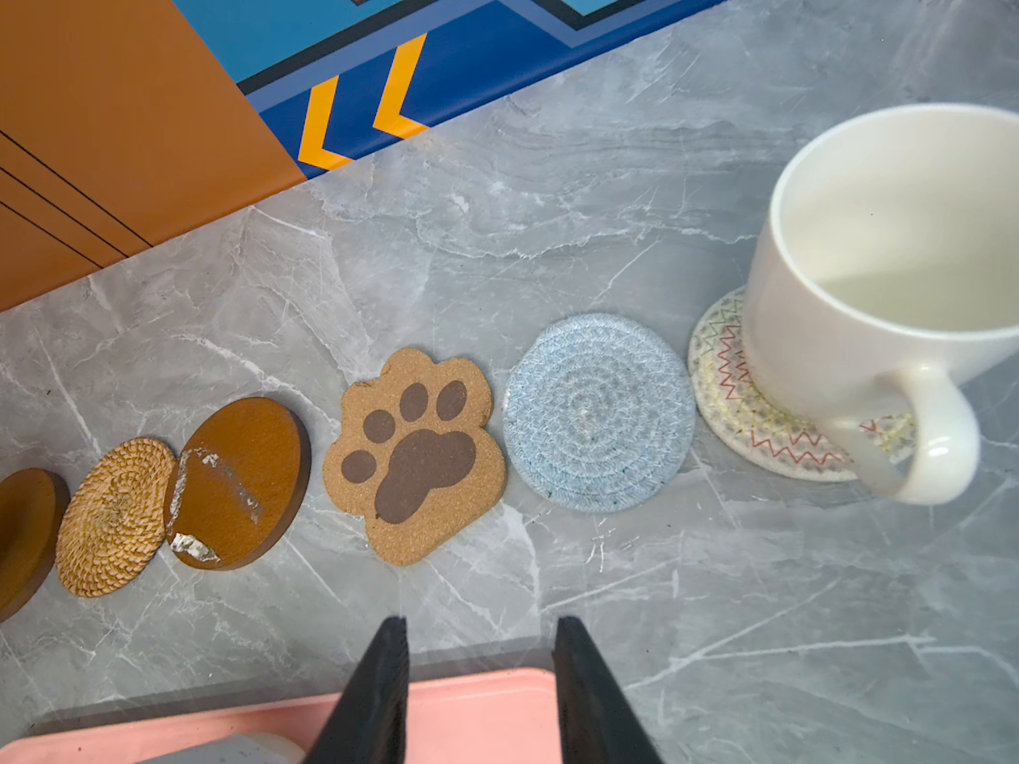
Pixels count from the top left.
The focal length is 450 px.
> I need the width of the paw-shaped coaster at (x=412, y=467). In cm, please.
About 11.3 cm.
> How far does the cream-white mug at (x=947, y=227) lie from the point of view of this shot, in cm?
16.2 cm.
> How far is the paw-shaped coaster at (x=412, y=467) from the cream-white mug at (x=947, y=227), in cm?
Roughly 25.6 cm in a straight line.
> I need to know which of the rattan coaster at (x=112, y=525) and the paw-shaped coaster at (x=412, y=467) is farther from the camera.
The rattan coaster lies farther out.
